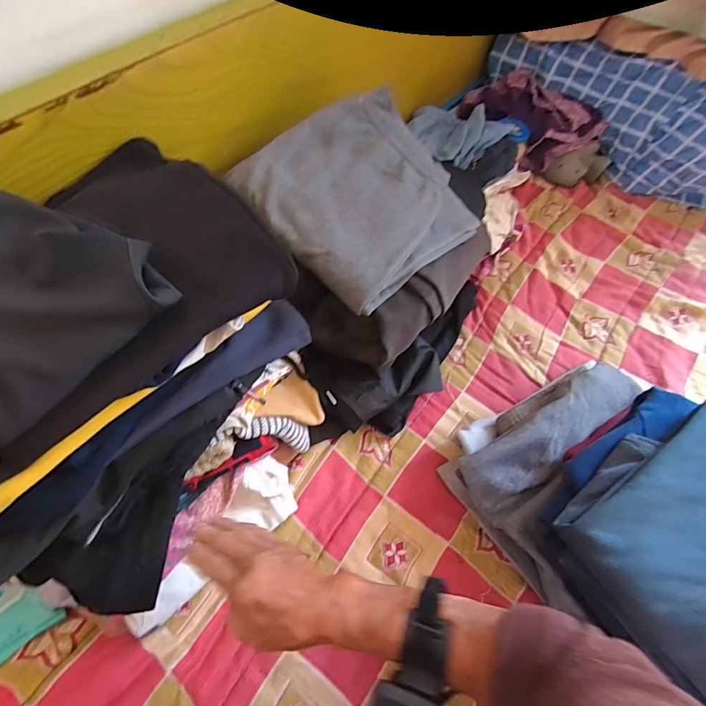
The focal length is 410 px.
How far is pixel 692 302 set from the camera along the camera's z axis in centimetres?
70.8

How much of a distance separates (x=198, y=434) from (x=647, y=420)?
0.471 meters

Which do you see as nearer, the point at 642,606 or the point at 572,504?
the point at 642,606

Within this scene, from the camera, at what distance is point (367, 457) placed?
1.923 ft

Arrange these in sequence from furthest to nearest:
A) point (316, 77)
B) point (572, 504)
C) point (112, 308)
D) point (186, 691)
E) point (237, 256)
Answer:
point (316, 77) > point (186, 691) > point (572, 504) > point (237, 256) > point (112, 308)

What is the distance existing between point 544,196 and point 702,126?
0.859 ft

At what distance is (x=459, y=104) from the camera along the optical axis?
2.922ft

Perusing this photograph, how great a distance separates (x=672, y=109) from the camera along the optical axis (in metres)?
0.724

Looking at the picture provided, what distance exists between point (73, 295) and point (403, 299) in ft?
1.110

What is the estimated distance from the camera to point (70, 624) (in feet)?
1.526

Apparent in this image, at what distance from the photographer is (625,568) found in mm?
349

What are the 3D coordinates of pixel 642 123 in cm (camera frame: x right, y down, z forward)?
(53.7, -42.6, 75.7)

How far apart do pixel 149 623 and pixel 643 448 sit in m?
0.554

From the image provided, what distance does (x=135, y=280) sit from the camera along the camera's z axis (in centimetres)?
27.8

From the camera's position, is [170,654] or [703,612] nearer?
[703,612]

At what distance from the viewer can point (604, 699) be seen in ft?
0.748

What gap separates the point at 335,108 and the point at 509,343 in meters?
0.441

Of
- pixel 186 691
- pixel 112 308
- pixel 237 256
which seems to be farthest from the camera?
pixel 186 691

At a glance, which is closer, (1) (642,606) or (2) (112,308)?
(2) (112,308)

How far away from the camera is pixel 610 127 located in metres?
0.801

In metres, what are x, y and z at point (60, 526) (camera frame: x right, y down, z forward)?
(-0.234, 0.139, 0.327)

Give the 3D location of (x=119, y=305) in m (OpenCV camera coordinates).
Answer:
(-0.157, -0.032, 0.274)

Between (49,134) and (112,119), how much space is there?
0.195ft
